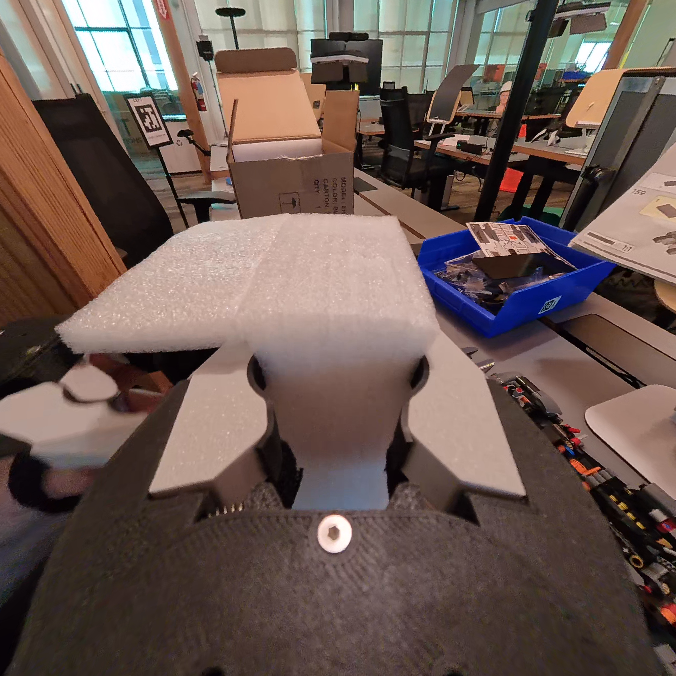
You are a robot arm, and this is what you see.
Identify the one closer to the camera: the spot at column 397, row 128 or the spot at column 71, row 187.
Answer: the spot at column 71, row 187
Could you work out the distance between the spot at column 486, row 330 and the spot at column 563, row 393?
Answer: around 136 millimetres
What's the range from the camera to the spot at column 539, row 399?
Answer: around 334 millimetres
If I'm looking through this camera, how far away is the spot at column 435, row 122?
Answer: around 2594 millimetres
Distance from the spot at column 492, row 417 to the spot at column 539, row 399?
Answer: around 327 millimetres
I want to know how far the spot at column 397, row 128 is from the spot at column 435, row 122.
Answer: around 629 millimetres
